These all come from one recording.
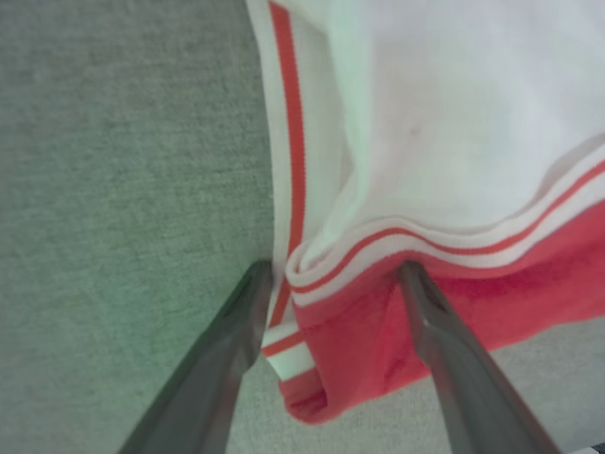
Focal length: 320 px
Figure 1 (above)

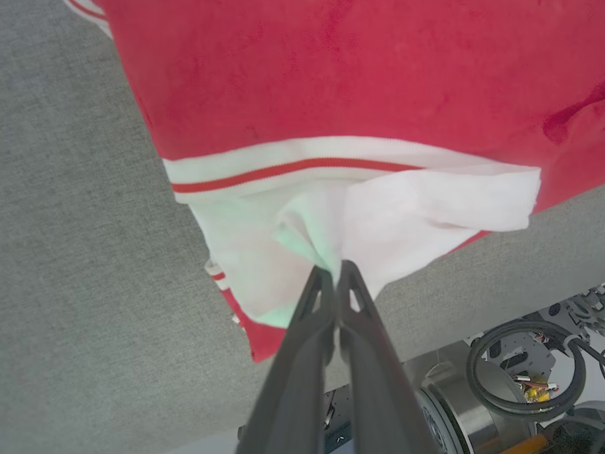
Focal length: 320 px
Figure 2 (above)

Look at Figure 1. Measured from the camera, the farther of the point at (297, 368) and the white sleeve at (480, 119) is the point at (297, 368).
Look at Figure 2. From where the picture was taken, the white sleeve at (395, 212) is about 150 mm away.
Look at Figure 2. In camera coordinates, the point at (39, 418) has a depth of 198 mm.
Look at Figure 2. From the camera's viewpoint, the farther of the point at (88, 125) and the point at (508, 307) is the point at (508, 307).
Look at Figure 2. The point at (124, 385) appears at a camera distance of 201 mm.
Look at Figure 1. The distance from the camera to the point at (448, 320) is 73 mm.
